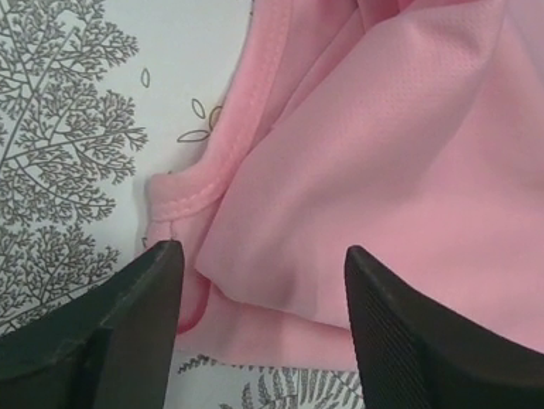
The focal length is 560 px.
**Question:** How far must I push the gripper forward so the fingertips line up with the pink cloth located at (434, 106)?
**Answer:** 3.2 centimetres

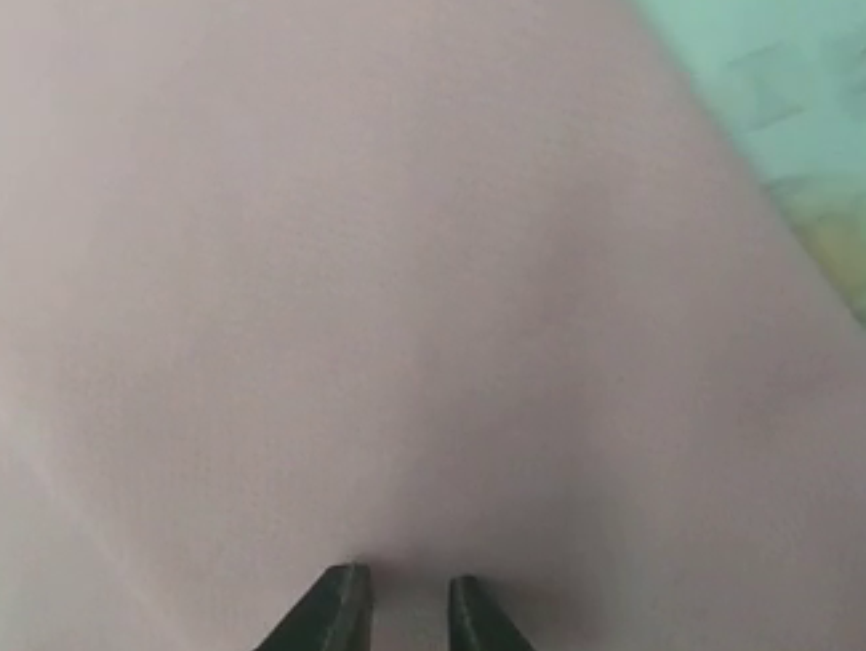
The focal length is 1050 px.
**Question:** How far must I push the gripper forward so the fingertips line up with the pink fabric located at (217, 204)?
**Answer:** 3.2 centimetres

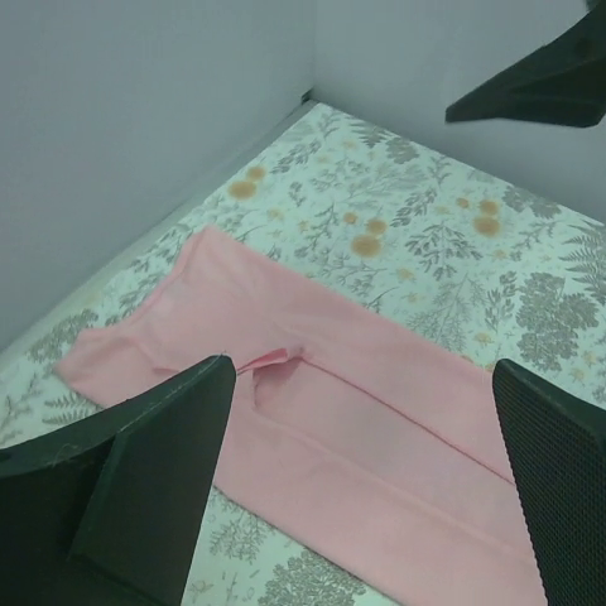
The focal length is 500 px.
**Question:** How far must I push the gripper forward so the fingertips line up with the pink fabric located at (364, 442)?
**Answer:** 13.9 centimetres

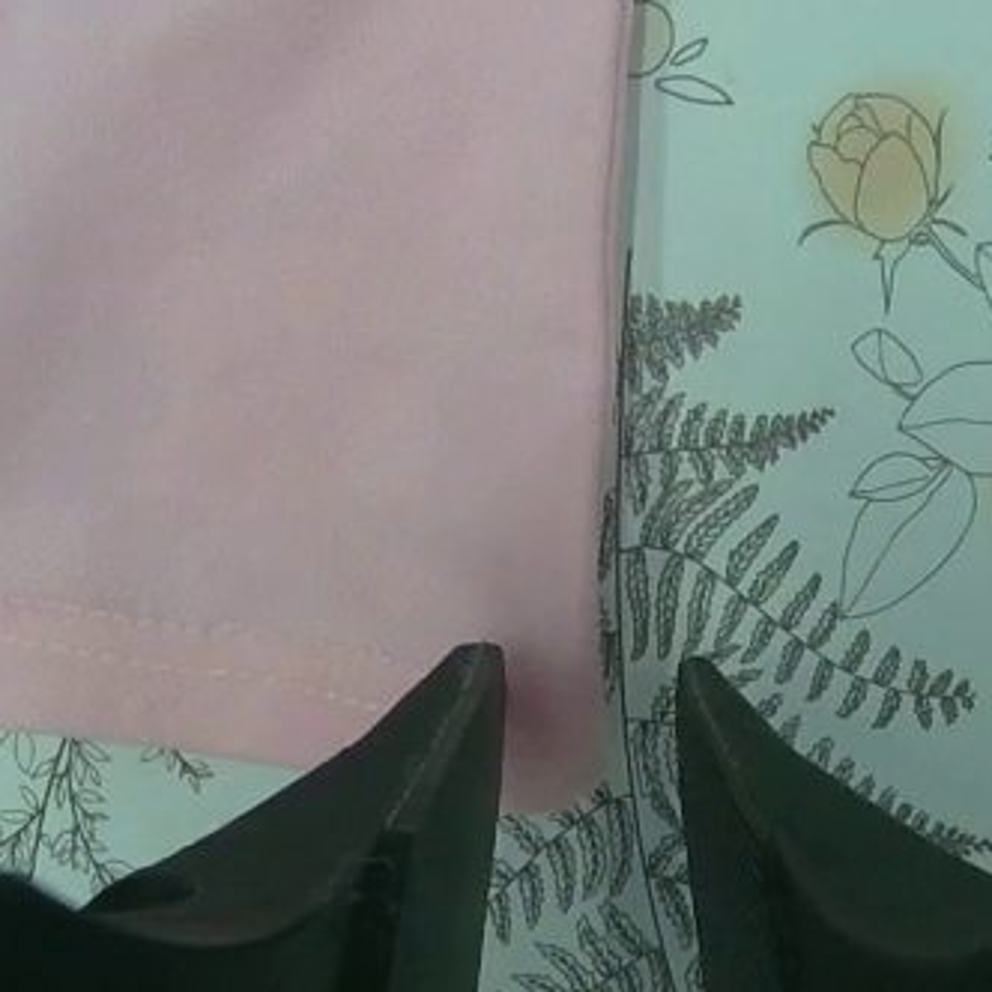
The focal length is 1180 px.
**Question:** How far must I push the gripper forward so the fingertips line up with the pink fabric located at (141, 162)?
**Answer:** 5.9 centimetres

